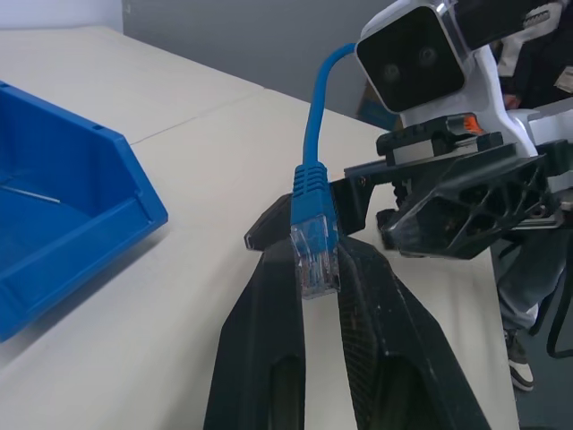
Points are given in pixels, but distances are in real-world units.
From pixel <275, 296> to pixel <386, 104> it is 12 cm.
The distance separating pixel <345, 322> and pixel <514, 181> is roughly 9 cm.
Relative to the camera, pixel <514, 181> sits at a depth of 13 cm.
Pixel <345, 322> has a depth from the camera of 8 cm.
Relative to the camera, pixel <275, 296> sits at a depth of 7 cm.
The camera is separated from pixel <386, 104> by 16 cm.
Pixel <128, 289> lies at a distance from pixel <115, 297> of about 1 cm.
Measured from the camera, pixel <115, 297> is 23 cm away.
